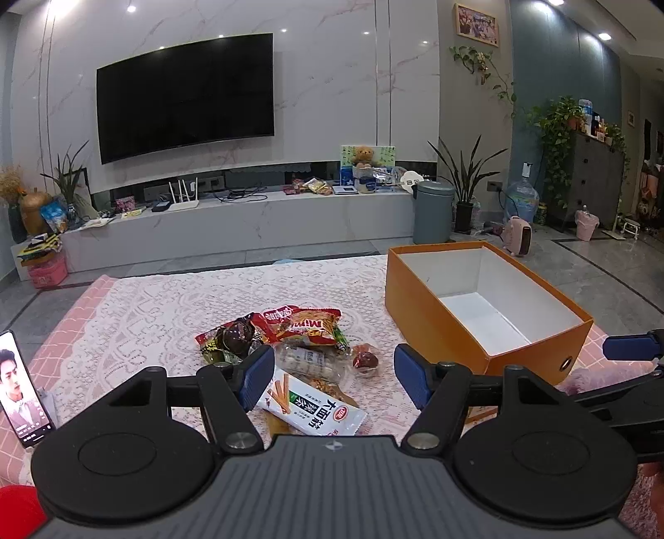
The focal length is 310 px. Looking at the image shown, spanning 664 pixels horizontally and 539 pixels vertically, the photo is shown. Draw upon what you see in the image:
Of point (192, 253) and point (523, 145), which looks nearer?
point (192, 253)

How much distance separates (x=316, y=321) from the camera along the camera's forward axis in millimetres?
436

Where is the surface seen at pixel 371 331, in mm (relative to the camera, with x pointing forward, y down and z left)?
(506, 89, -61)

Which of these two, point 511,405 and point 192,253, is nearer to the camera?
point 511,405

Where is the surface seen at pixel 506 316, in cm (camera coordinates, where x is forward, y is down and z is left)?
(51.1, 7.2, -31.8)

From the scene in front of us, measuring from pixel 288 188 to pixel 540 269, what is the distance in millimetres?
1691

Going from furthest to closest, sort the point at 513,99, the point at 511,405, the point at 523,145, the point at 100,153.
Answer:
the point at 523,145, the point at 513,99, the point at 100,153, the point at 511,405

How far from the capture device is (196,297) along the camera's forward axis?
24.04 inches

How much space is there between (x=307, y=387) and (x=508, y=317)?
387 mm

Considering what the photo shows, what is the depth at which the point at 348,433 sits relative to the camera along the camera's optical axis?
30.3 centimetres

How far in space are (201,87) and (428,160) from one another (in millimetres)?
1607

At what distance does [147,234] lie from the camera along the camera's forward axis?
1.648 m

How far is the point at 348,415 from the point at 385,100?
6.656 feet

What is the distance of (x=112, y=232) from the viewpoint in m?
1.581

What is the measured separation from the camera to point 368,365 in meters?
0.398

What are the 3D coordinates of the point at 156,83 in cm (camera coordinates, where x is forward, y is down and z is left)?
(137.5, -117.3, 107.4)

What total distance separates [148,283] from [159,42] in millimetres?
1783

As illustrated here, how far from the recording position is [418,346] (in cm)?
43.3

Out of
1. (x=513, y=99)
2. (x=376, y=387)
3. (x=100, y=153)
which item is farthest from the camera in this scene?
(x=513, y=99)

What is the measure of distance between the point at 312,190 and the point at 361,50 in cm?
102.0

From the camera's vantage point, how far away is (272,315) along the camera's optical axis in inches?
20.56

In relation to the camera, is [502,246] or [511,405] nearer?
[511,405]

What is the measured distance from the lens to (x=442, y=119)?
1941 mm
